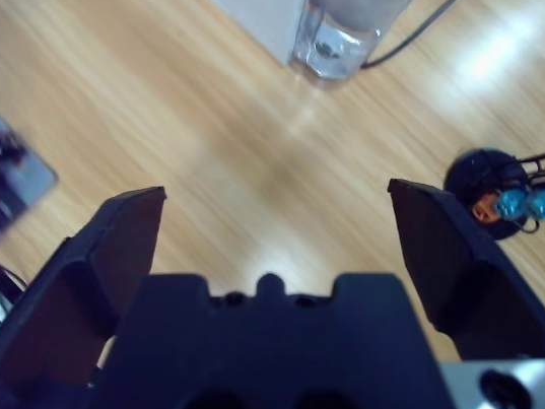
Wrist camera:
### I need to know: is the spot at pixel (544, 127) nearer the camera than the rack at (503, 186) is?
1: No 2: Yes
1

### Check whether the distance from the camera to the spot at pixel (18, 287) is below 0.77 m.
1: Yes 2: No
1

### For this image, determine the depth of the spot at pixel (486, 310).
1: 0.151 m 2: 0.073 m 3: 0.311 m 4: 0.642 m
2

